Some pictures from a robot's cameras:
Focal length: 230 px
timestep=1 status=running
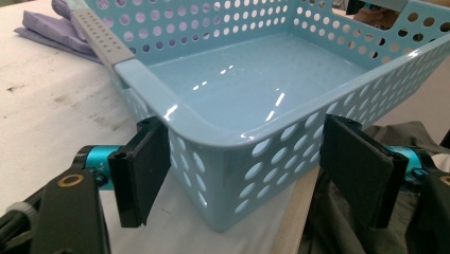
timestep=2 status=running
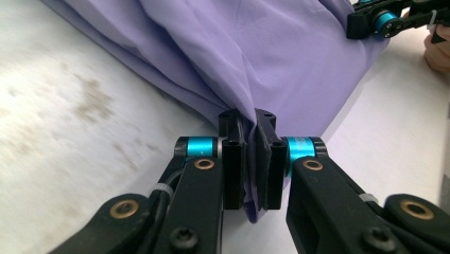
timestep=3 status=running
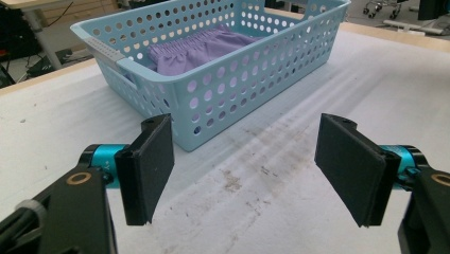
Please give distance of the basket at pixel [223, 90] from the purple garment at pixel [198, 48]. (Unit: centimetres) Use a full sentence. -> The segment joining the basket at pixel [223, 90] and the purple garment at pixel [198, 48] has a length of 16.8 centimeters.
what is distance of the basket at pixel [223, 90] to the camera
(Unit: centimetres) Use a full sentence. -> The estimated depth of the basket at pixel [223, 90] from the camera is 20.6 centimeters.
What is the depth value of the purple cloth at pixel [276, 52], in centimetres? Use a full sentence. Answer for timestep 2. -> In camera coordinates, the purple cloth at pixel [276, 52] has a depth of 13.5 centimeters.
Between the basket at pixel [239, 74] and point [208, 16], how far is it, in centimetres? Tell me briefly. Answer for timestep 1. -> Straight-line distance, point [208, 16] to the basket at pixel [239, 74]: 8.2 centimeters.
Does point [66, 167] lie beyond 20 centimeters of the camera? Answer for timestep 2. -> nope
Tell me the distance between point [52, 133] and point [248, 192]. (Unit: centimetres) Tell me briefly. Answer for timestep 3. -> Point [52, 133] and point [248, 192] are 22.1 centimeters apart.
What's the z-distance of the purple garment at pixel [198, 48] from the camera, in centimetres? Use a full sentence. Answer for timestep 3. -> The z-distance from the camera to the purple garment at pixel [198, 48] is 34.5 centimeters.
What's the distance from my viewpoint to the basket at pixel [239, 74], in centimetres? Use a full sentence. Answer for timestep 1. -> The range from the camera to the basket at pixel [239, 74] is 26.3 centimeters.
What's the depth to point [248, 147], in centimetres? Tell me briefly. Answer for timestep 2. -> The distance between the lens and point [248, 147] is 8.9 centimeters.
